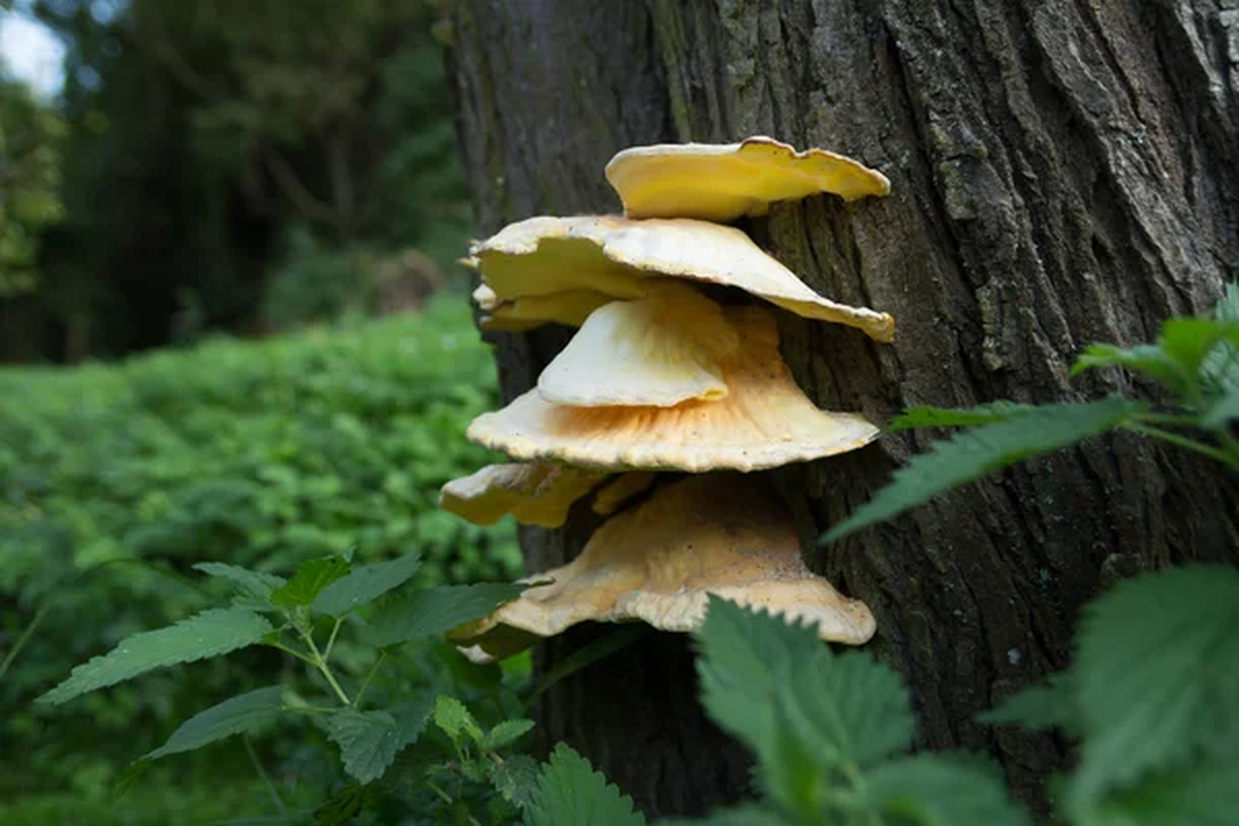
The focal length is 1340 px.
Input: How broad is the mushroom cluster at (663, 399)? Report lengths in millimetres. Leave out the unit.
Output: 243
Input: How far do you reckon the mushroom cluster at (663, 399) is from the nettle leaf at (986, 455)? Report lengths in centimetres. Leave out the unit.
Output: 19
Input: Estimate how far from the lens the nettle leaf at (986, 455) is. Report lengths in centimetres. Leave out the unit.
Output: 49
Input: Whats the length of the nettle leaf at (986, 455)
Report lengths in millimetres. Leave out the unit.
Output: 124
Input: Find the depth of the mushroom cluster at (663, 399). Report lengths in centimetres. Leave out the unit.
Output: 64
